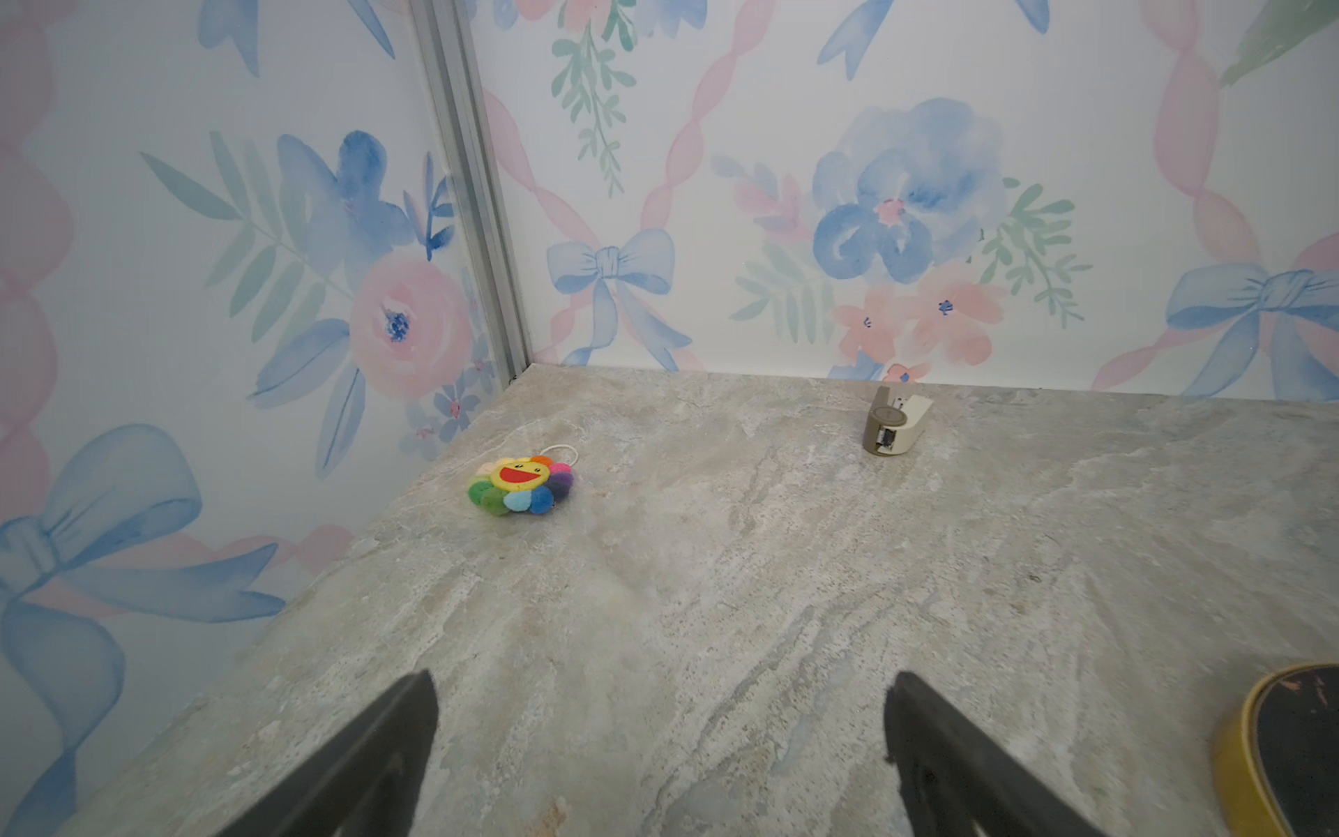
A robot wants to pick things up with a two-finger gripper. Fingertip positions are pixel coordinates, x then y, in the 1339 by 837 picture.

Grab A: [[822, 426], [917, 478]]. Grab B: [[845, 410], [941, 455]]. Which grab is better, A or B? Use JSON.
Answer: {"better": "B", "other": "slips"}

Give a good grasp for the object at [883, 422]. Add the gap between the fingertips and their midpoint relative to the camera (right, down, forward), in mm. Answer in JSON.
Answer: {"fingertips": [[855, 420], [936, 440]], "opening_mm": 59, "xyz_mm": [185, 0, 368]}

